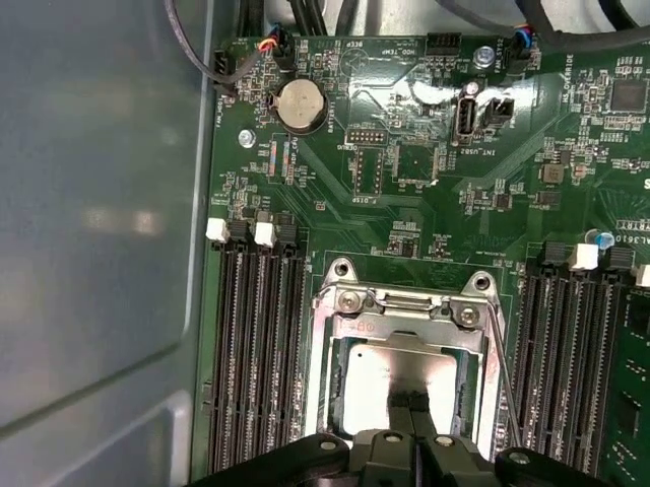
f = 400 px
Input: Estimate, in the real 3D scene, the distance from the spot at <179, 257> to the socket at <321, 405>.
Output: approx. 0.087 metres
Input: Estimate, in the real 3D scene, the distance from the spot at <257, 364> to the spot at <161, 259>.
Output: approx. 0.061 metres
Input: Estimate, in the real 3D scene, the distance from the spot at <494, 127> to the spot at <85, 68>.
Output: approx. 0.139 metres
